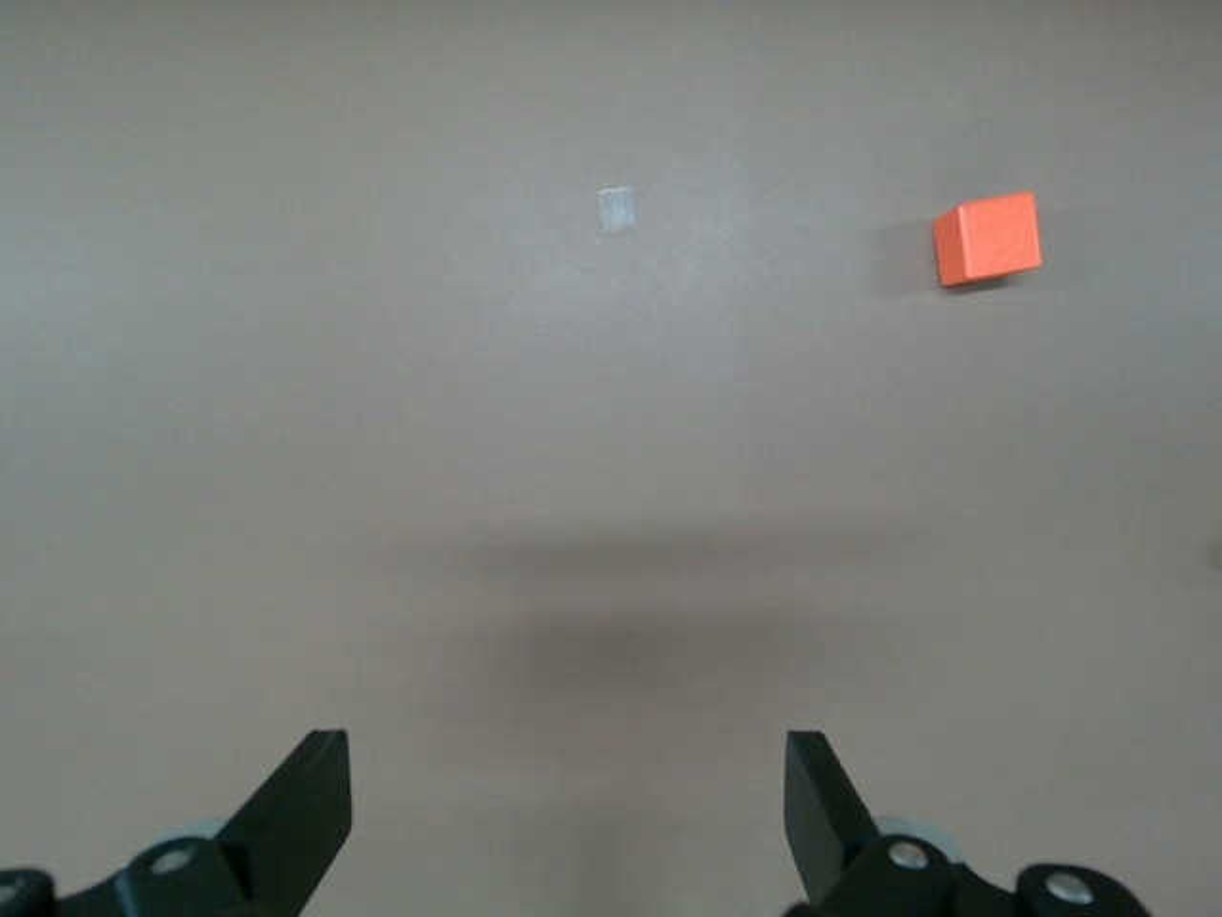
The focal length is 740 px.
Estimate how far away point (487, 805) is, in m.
0.61
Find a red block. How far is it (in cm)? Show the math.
Position in the image: (986, 239)
Edge pixels: (980, 201), (994, 275)
Size in the image = sqrt((994 - 980)^2 + (275 - 201)^2) = 75 px
True size: about 4.9 cm
Depth = focal length * true size / size in the image = 740 * 4.9 / 75 = 48.3 cm
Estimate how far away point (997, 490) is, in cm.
55.1
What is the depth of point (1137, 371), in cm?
53.4
